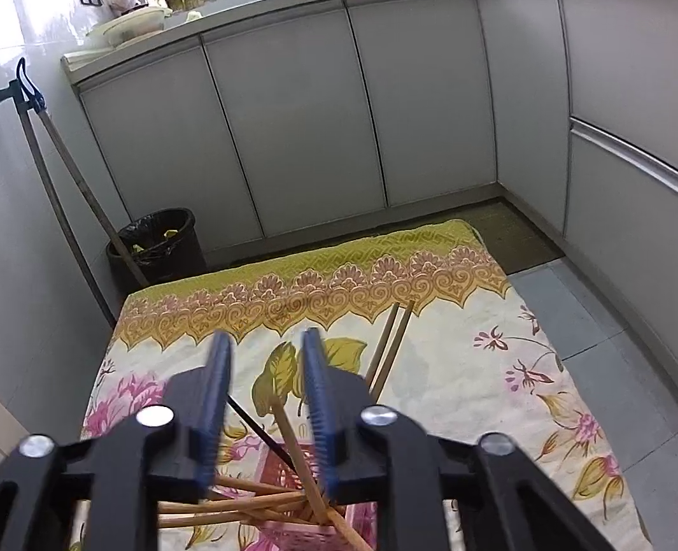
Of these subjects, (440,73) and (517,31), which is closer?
(517,31)

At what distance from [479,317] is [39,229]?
33.03 inches

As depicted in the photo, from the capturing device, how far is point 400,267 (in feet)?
1.932

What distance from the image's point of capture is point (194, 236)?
97.0 centimetres

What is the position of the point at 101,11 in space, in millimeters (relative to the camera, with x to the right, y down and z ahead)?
(-864, -1011, 1039)

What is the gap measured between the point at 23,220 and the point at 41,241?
0.066 meters

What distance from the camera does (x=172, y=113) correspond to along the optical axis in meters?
0.949

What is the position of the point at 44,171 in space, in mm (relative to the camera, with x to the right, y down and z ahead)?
(-553, -194, 572)

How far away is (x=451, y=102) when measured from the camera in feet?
3.508

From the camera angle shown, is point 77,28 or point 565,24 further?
point 77,28

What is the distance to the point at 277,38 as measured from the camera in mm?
890

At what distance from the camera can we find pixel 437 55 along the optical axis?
981 mm

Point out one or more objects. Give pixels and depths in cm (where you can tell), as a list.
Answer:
- mop handle (83, 181): 62.3 cm
- black bin (156, 242)
- floral tablecloth (497, 398): 38.4 cm
- pink lattice holder (306, 531): 22.0 cm

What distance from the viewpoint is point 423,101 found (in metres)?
1.055

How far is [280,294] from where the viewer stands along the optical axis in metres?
0.582

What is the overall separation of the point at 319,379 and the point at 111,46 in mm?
1425

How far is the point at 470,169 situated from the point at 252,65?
75.2 cm

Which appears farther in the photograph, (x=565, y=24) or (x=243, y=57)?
(x=243, y=57)
